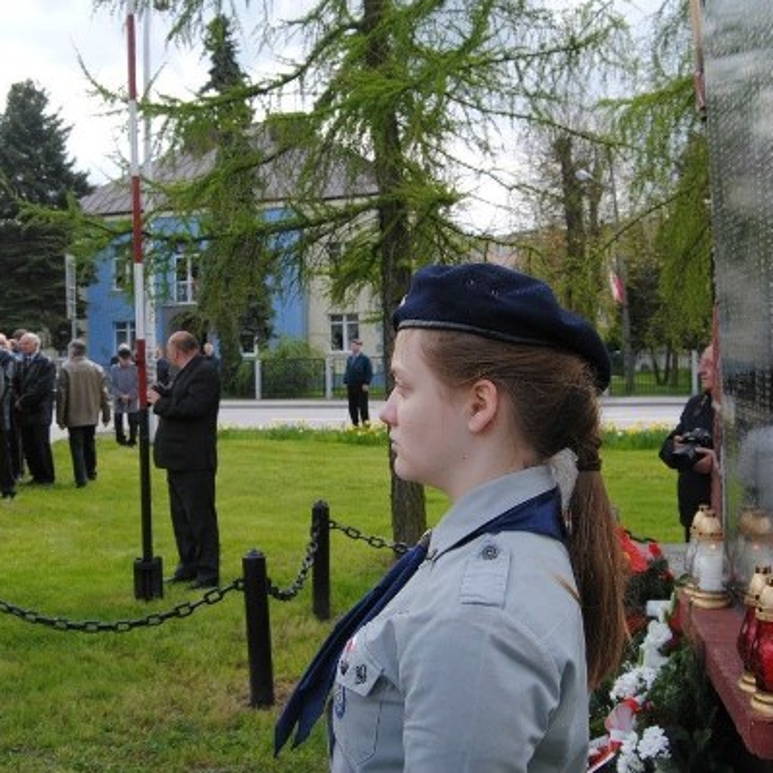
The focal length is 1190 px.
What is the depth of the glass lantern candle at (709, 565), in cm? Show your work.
Opposite edges: (709, 509), (709, 608)
Real span ≈ 34.5 cm
Span in the image = 608 - 509 = 99 px
Distance from the camera = focal length × real span / span in the image = 1190 × 34.5 / 99 = 414.7 cm
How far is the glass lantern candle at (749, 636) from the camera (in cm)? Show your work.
Opposite edges: (759, 566), (742, 690)
Real span ≈ 31.2 cm
Span in the image = √((759 - 742)² + (690 - 566)²) = 125 px
Distance from the camera = focal length × real span / span in the image = 1190 × 31.2 / 125 = 297.0 cm
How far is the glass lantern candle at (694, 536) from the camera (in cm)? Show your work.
Opposite edges: (711, 508), (686, 574)
Real span ≈ 25.9 cm
Span in the image = √((711 - 686)² + (574 - 508)²) = 71 px
Distance from the camera = focal length × real span / span in the image = 1190 × 25.9 / 71 = 434.1 cm
